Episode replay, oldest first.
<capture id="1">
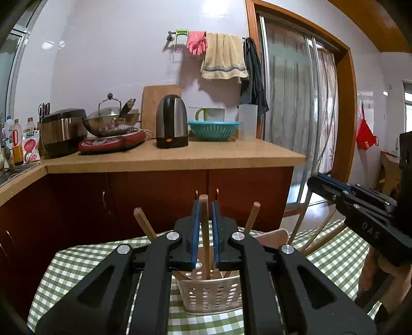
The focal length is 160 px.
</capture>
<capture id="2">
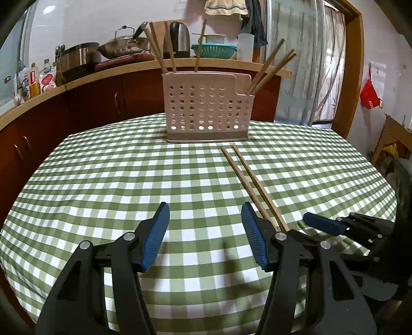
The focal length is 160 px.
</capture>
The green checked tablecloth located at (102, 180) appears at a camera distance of 230mm.
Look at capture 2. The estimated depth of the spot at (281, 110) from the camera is 1527mm.
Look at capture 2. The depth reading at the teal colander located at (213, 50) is 747mm.
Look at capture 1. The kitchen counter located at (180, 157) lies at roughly 525mm from the camera.
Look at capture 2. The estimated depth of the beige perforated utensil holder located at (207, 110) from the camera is 297mm.
